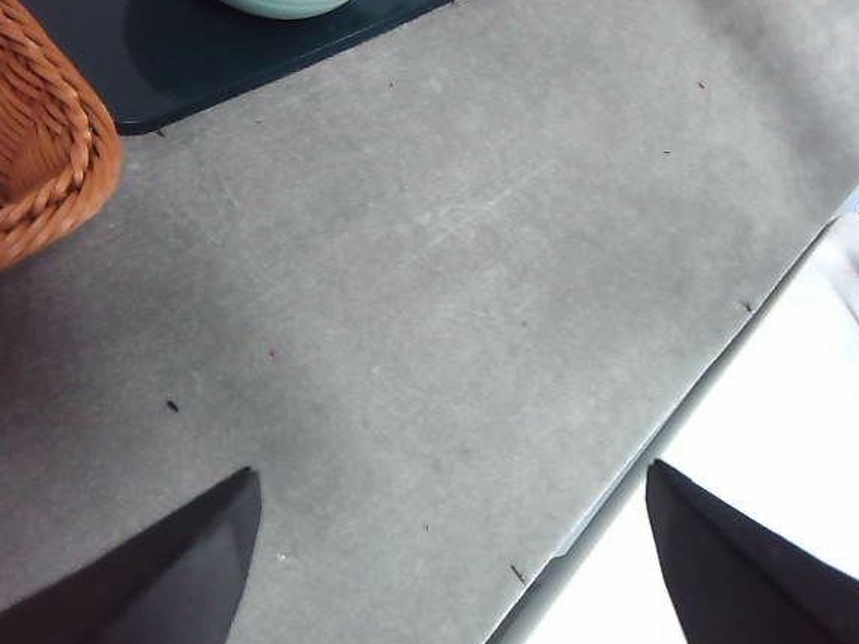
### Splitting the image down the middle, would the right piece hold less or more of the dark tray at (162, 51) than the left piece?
less

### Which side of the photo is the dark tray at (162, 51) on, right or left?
left

